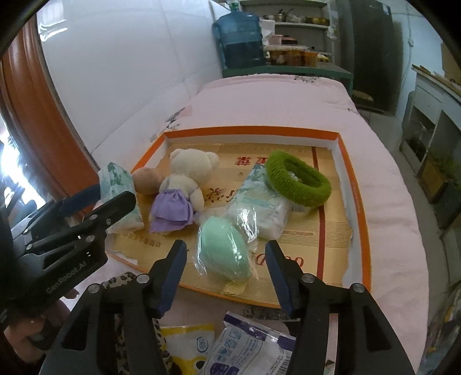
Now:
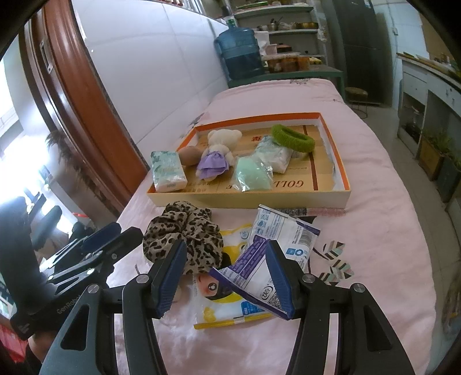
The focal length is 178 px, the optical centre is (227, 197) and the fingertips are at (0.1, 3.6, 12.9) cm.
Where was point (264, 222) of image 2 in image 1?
[229, 350]
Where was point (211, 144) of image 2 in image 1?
[172, 172]
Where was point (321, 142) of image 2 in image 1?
[336, 181]
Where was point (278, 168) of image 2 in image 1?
[269, 235]
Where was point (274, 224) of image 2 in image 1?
[244, 353]
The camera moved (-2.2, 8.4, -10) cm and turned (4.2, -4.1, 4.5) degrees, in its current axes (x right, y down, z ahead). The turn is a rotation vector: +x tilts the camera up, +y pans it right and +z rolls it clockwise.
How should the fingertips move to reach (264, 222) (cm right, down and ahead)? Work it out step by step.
Same point in image 1: (229, 350)
Lens distortion: too large to triangulate
Depth by eye ≈ 18.0 cm
Right of the camera ≈ 3.9 cm
Down from the camera ≈ 2.6 cm
From the fingertips = (right, down, depth) − fingertips = (3.9, 2.6, 18.0) − (0.1, 3.6, 12.9) = (3.8, -1.0, 5.1) cm
Would the fingertips close on that exact spot? no
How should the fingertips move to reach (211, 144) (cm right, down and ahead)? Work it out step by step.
Same point in image 1: (172, 172)
Lens distortion: small
With the camera's turn undone = (172, 172) rotated by (-4.2, 4.1, -4.5) degrees = (185, 189)
Disparity in y = 189 − 144 = 45 px
Pixels from centre = 189 − 197 = -8 px
Depth = (focal length × move down − pixels from centre × move ahead) ÷ disparity = (178 × 8.4 − (-8) × (-10)) ÷ 45 = (1495.2 − 80) ÷ 45 = 1415.2 ÷ 45 = 31.4 cm
Right of the camera ≈ -3.0 cm
Down from the camera ≈ -9.6 cm
From the fingertips = (right, down, depth) − fingertips = (-3.0, -9.6, 31.4) − (0.1, 3.6, 12.9) = (-3.1, -13.2, 18.5) cm
Would the fingertips close on that exact spot? no
